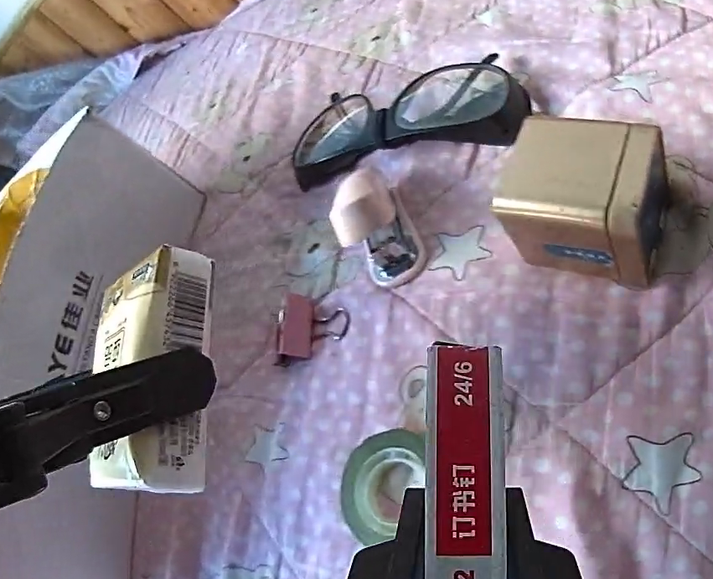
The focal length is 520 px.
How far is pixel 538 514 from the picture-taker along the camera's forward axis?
15.9 centimetres

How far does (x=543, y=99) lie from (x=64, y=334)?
0.955ft

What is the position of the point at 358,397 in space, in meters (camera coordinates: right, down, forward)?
(0.000, 0.047, 0.224)

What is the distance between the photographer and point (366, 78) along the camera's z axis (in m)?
0.338

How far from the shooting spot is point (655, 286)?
171 mm

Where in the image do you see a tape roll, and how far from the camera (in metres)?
[379, 485], 0.196 metres

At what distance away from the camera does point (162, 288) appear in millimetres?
155

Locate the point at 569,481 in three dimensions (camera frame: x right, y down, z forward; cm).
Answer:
(7.3, 6.6, 15.8)

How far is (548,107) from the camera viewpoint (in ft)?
0.783

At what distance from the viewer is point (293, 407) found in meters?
0.242

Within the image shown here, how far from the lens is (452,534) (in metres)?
0.083

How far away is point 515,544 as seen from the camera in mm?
85

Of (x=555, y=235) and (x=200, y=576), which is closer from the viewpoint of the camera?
(x=555, y=235)

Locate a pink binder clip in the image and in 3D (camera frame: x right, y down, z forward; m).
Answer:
(300,335), at (-0.028, 0.022, 0.254)

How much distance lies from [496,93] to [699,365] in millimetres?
175

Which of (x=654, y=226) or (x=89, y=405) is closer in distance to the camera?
(x=89, y=405)

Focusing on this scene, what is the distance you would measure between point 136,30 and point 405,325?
676mm

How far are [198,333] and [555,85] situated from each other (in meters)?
0.211

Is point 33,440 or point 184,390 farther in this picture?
point 184,390
